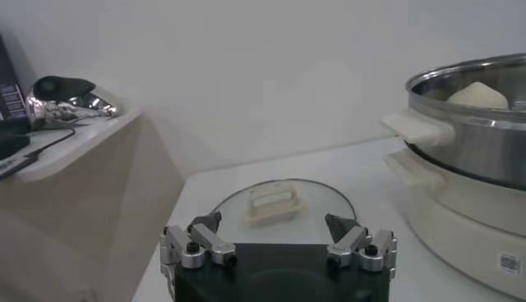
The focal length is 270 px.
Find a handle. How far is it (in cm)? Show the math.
Location: (424, 131)
Endpoints: (385, 116), (451, 142)
Apparent span = sqrt((451 - 385)^2 + (142 - 116)^2) = 71 px
Actual span: about 8.2 cm
Depth = focal length * actual span / apparent span = 270 * 8.2 / 71 = 31.2 cm
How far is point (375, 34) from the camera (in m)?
0.614
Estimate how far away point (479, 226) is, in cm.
29.2
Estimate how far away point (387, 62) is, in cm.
64.2
